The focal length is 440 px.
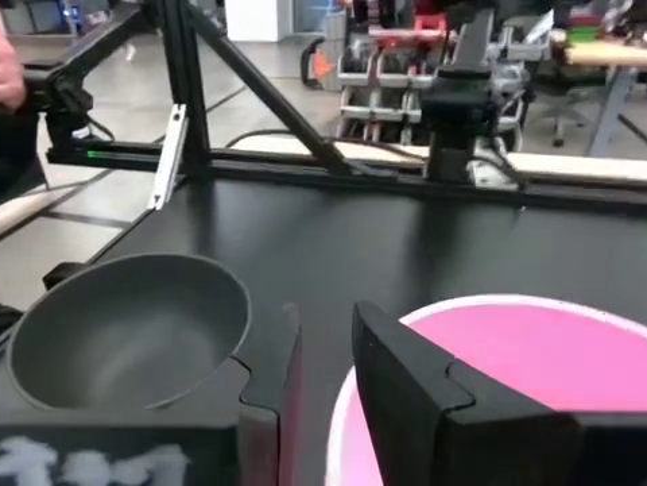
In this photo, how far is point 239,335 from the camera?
0.30m

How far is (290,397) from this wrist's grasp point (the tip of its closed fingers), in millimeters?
39

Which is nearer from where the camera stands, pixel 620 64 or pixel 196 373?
pixel 196 373

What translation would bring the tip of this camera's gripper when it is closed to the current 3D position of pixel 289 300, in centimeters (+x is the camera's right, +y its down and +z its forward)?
(-3.3, 3.4, 29.5)

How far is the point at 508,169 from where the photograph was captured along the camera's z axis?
0.57 meters

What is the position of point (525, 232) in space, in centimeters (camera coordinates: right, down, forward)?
(22.3, -1.1, 50.7)

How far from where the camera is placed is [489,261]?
0.46 m

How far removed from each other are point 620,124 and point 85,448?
3.90 meters

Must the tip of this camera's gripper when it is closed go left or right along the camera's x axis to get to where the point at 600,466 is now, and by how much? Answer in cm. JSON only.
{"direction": "right", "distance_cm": 2.3}

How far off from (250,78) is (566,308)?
48.1cm

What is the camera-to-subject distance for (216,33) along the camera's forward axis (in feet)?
1.73

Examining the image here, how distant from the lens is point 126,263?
320mm

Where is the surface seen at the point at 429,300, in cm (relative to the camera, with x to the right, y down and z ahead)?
(9.5, 5.2, 40.9)

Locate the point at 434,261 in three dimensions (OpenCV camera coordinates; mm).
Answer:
(113, 19, 462)

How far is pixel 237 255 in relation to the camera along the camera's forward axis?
1.520ft

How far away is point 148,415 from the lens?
0.111 feet

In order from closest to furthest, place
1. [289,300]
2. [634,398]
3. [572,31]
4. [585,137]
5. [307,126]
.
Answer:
[634,398] < [289,300] < [307,126] < [572,31] < [585,137]

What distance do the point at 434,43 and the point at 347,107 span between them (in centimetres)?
48.2

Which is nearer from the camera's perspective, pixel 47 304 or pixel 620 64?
pixel 47 304

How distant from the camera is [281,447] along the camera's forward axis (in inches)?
2.48

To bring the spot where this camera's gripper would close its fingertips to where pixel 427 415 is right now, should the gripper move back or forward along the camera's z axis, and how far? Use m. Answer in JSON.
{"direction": "back", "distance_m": 0.045}

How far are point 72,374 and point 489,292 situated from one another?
1.166ft

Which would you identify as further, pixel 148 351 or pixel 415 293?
pixel 415 293

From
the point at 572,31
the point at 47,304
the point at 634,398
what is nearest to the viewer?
the point at 634,398

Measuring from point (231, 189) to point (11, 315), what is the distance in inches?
18.36

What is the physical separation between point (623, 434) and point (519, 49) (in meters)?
2.11

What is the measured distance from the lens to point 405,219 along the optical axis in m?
0.53
